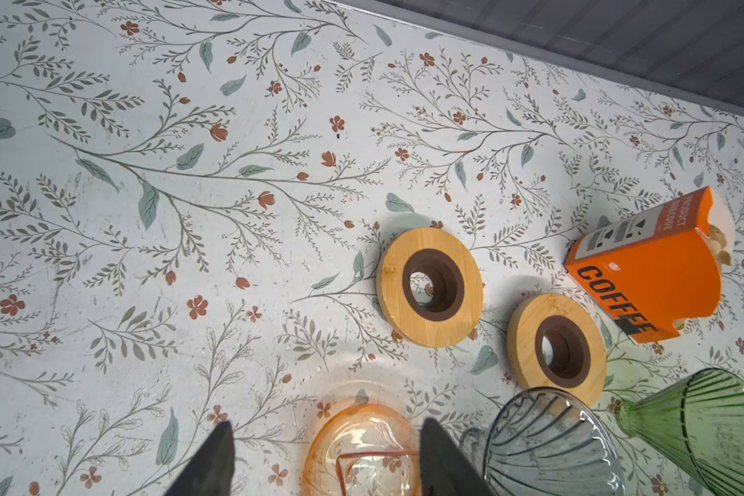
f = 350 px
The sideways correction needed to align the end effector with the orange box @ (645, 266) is 294 millimeters to the right.
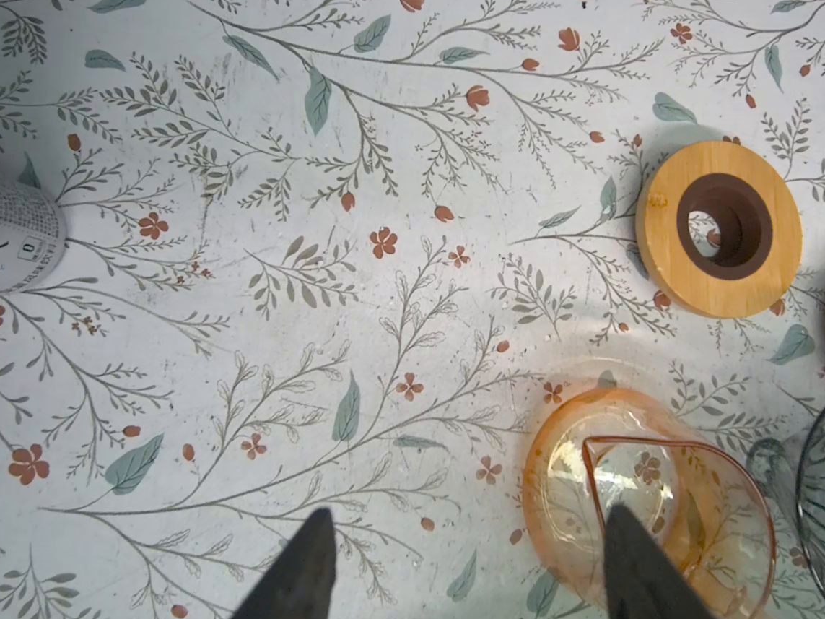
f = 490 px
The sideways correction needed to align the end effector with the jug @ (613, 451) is 88 millimeters to the right.
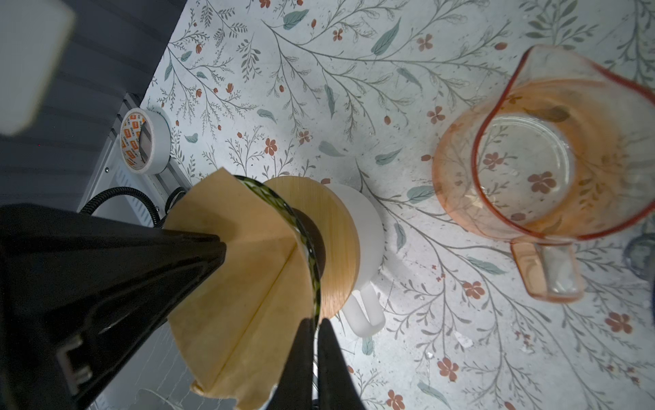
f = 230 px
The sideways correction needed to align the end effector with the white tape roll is 232 millimeters to the left.
